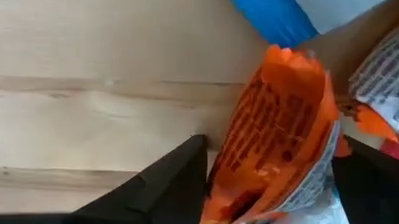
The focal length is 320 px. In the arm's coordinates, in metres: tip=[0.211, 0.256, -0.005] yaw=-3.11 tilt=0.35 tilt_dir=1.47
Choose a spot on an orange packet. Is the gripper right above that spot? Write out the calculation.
Orange packet: pixel (275, 137)
Where the gripper would land: (276, 147)
Error right in the picture ≈ -0.001 m
Error up in the picture ≈ 0.023 m
Picture right, in the arm's axes = (cos(yaw), sin(yaw)) = (cos(-3.11), sin(-3.11)) = (-1.000, -0.032)
Picture up, in the arm's axes = (-sin(yaw), cos(yaw)) = (0.032, -1.000)
Move = error right * picture right + error up * picture up = -0.001 * (-1.000, -0.032) + 0.023 * (0.032, -1.000) = (0.002, -0.023) m
Goal = tip + move = (0.211, 0.256) + (0.002, -0.023) = (0.213, 0.233) m
Distance to move = sqrt(0.002^2 + (-0.023)^2) = 0.023 m
Lined up (within 0.02 m)? 0.023 >= 0.02, so no
